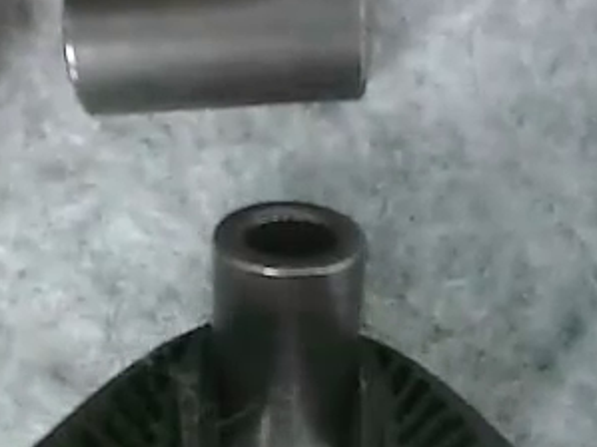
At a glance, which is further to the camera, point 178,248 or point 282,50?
point 178,248

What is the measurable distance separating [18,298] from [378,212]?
5.0 cm

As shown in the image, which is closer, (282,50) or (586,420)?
(282,50)

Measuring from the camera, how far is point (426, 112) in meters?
0.122

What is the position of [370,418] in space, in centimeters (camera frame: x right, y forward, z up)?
(0.9, 11.2, -2.4)

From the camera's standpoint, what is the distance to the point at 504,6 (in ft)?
0.391

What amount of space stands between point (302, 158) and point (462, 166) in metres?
0.022

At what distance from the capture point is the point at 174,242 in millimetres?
124

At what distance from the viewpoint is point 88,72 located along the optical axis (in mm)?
103

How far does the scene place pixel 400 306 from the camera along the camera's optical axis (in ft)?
0.416

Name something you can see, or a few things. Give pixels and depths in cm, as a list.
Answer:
- dark sleeve (284, 314): 10.4 cm

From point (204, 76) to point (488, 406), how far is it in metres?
0.063

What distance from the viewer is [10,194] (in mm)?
123

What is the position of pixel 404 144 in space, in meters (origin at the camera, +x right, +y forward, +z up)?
(0.015, 0.123, 0.011)

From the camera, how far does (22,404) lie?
128 mm

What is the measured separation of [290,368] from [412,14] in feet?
0.162

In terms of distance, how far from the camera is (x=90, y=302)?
0.126 metres
